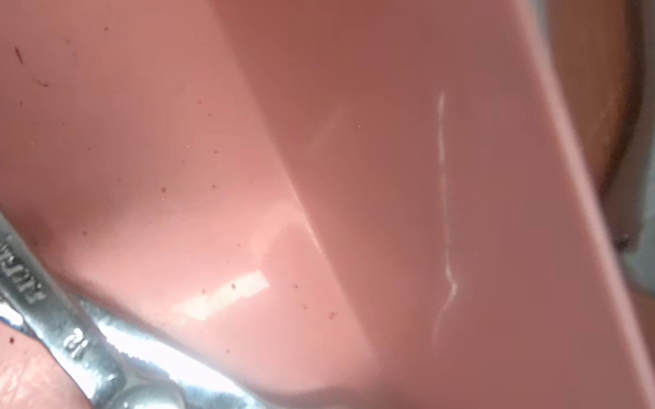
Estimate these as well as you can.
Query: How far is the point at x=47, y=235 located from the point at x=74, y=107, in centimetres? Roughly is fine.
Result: Straight line: 3 centimetres.
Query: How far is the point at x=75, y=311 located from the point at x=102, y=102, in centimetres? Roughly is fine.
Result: Straight line: 5 centimetres.
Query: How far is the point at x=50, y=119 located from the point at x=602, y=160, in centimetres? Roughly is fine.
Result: Straight line: 20 centimetres.
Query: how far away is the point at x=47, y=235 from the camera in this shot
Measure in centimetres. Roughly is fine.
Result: Its depth is about 14 centimetres.
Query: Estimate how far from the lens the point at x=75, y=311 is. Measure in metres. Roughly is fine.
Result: About 0.14 metres from the camera.
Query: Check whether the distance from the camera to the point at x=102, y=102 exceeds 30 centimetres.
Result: No.
